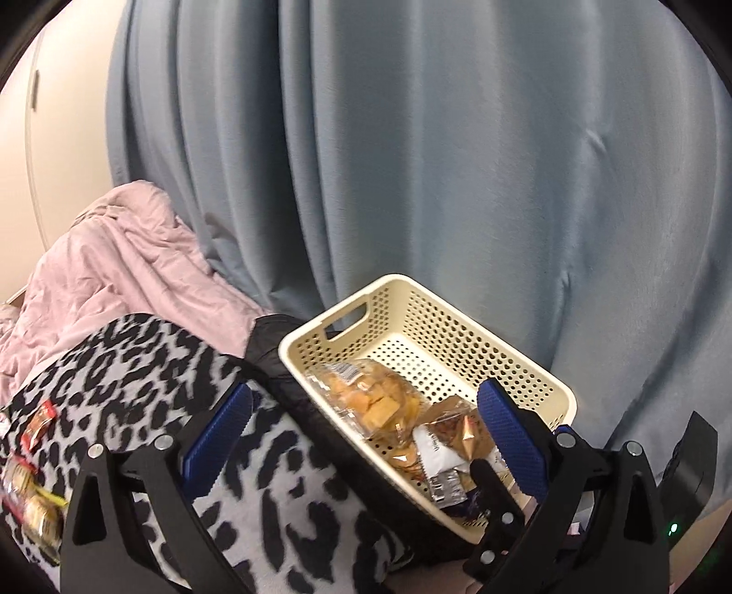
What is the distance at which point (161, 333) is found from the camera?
0.809 ft

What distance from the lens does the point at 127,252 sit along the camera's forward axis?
545mm

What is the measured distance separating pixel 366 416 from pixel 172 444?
19.2 centimetres

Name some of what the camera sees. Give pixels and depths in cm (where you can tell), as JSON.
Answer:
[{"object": "leopard-print blanket", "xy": [151, 379], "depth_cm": 20.1}, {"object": "pink quilt", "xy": [114, 260]}]

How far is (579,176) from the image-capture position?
0.193 meters

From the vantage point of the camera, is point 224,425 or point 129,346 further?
point 129,346

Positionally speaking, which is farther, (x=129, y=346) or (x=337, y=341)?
(x=337, y=341)

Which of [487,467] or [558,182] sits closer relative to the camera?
[487,467]

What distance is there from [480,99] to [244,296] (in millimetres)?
565

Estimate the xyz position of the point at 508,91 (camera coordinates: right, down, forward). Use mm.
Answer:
(121, -177, 163)

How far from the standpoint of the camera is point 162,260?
58.9 cm

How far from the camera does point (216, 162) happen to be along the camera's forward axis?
0.406 metres

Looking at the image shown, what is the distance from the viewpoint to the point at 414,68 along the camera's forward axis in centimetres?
22.7

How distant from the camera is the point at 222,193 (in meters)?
0.445

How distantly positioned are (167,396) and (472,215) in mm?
335

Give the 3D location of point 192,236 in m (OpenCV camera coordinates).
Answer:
(-0.493, -0.188, 0.680)

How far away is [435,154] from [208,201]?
0.431 m

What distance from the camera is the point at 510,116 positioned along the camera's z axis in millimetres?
175
